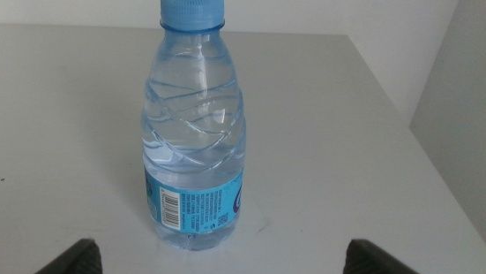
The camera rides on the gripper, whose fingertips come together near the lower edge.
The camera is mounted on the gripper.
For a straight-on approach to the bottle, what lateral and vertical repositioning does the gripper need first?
1.3 cm to the left / 1.6 cm up.
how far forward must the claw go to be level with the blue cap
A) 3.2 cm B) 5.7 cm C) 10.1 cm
C
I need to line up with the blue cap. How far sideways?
1.5 cm to the left.
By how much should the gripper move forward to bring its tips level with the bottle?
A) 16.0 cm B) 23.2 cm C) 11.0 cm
C
